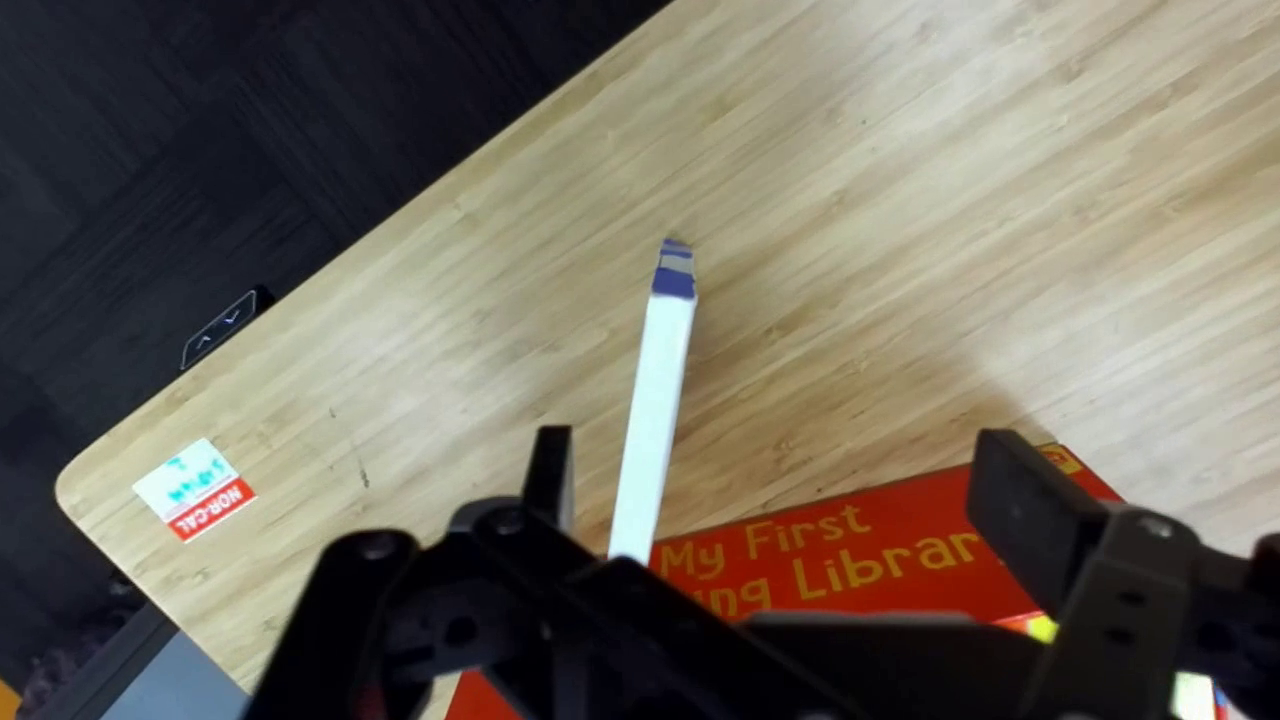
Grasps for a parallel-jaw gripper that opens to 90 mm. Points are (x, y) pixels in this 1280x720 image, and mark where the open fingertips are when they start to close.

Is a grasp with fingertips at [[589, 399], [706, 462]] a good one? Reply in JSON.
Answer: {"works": true}

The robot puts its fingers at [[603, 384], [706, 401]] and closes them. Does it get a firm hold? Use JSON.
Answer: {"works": true}

